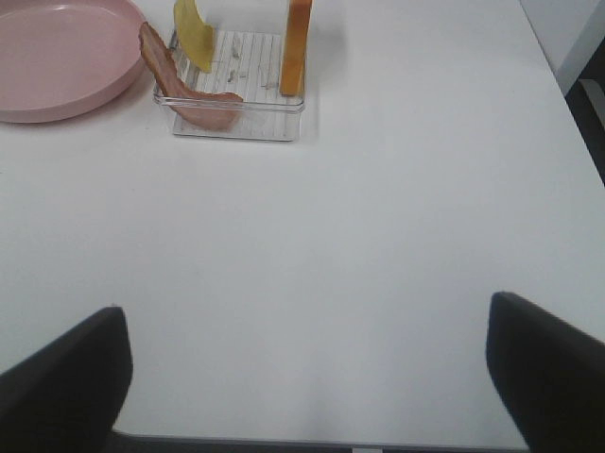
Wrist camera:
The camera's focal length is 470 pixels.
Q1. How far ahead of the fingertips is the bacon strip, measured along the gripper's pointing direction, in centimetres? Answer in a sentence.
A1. The bacon strip is 33.2 centimetres ahead.

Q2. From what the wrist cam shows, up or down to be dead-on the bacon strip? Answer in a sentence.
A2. That's a move up.

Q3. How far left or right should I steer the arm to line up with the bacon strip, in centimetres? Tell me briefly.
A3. Probably 11.9 centimetres left.

